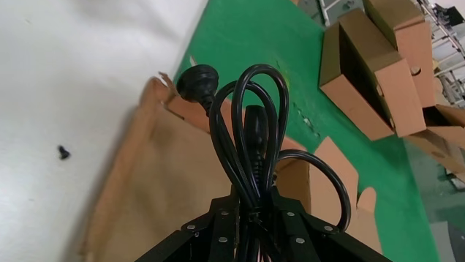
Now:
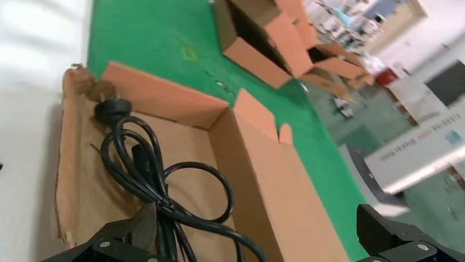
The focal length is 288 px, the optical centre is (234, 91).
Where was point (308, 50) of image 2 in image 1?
[425, 110]
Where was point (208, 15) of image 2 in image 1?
[316, 43]
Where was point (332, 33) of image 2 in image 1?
[463, 85]
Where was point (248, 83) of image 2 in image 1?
[340, 126]
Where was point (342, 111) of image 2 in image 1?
[453, 180]
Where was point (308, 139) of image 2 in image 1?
[396, 213]
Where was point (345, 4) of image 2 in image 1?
out of view
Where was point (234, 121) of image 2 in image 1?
[306, 173]
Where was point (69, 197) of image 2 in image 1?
[107, 212]
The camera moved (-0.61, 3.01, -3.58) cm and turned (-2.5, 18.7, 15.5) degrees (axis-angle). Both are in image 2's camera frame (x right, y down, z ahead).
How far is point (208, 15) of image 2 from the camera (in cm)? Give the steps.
In image 1: (316, 43)
Lens distortion: small
Corrected for the turn = (316, 43) rotated by (2.5, -18.7, -15.5) degrees = (204, 24)
Disparity in y = 24 - 15 = 9 px, too small to triangulate
Estimated depth ≈ 72.7 cm
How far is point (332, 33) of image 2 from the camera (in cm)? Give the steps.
In image 1: (463, 85)
Lens distortion: small
Corrected for the turn = (463, 85) rotated by (2.5, -18.7, -15.5) degrees = (330, 35)
Disparity in x = 330 - 332 = -2 px, too small to triangulate
Estimated depth ≈ 535.0 cm
